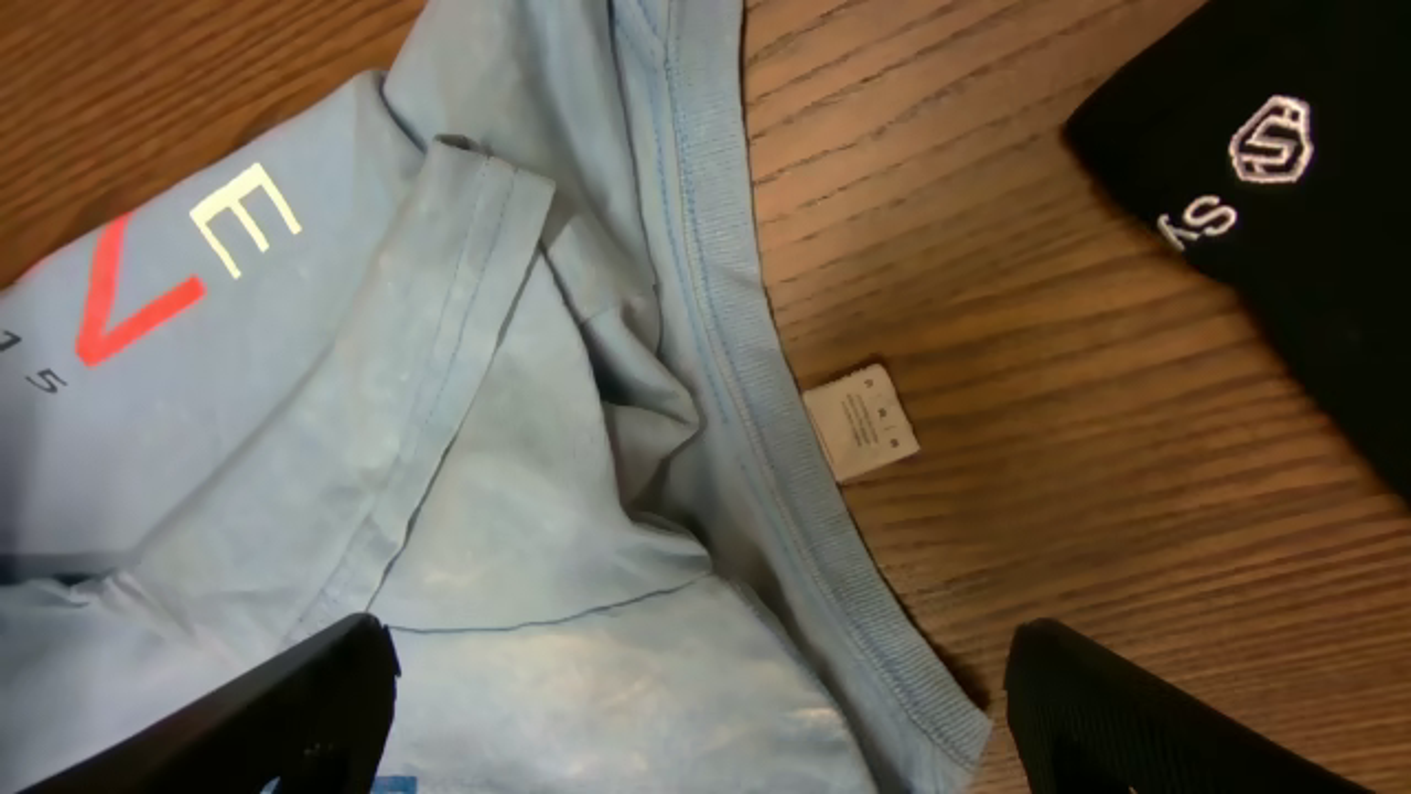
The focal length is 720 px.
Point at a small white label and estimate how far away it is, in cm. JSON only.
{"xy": [860, 420], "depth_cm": 19.5}
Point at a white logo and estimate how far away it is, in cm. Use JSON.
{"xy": [1273, 142], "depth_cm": 14.8}
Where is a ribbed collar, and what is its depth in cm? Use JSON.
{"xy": [739, 376], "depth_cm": 19.9}
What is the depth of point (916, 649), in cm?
20.3
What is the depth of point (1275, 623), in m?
0.183
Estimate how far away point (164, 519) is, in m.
0.253
